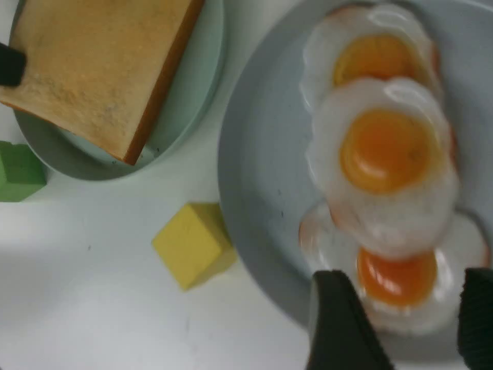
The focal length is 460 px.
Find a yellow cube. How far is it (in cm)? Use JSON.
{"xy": [191, 243], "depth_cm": 27.0}
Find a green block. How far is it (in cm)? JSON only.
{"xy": [6, 166], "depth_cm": 35.1}
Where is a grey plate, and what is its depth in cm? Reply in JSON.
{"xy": [483, 35], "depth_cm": 23.4}
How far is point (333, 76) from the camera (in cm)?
26.0
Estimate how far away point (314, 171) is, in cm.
25.8
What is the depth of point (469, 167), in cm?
23.3
